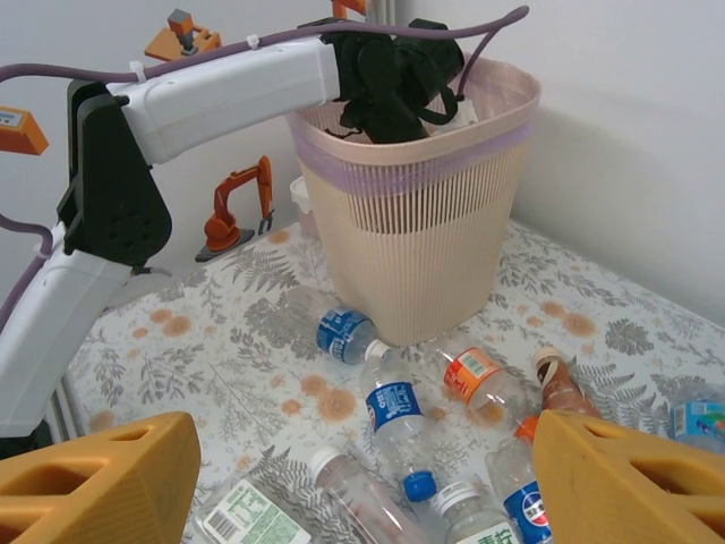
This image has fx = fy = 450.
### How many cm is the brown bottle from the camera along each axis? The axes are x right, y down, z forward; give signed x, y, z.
(20.9, 12.8, 47.3)

